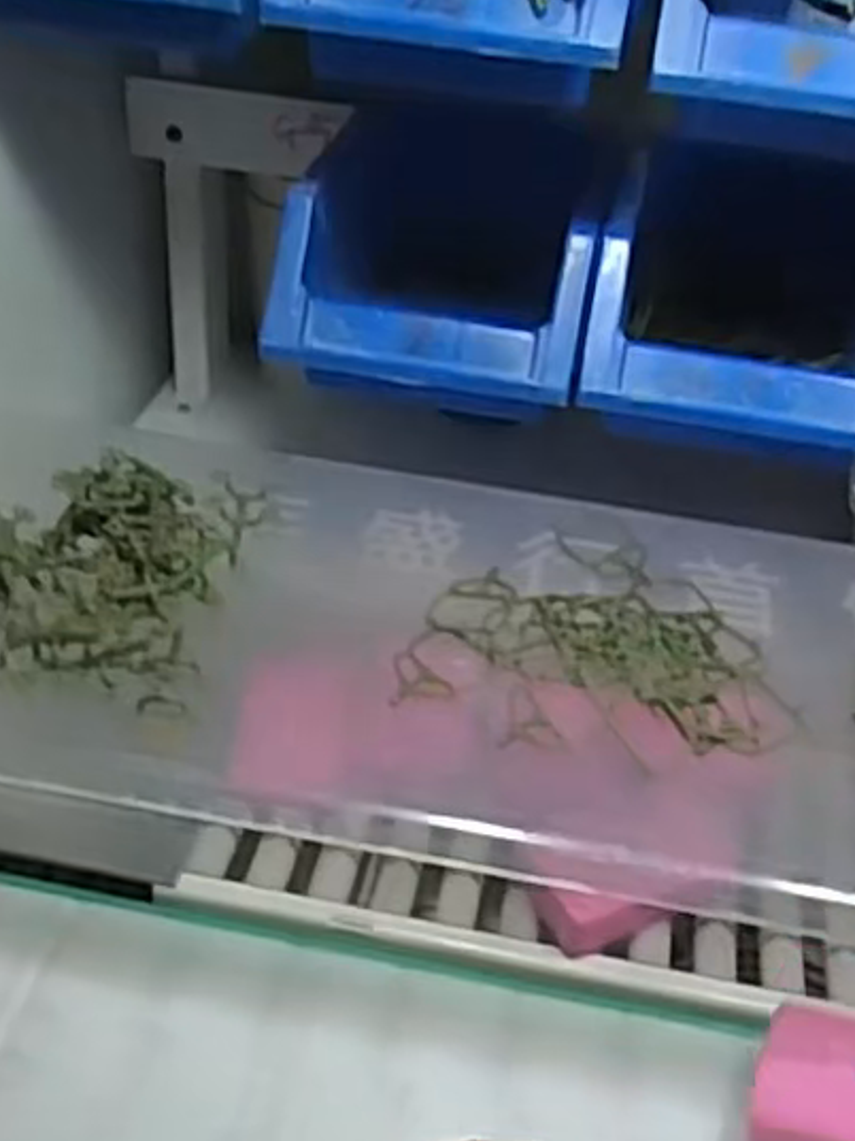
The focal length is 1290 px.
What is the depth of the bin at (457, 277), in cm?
56.3
